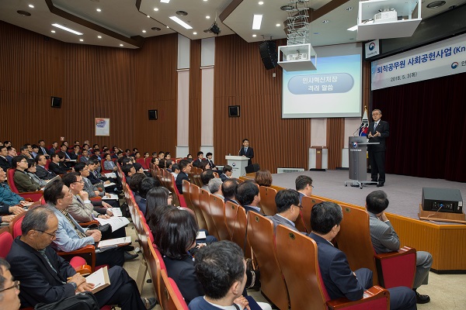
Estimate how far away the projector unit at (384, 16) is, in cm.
472.7
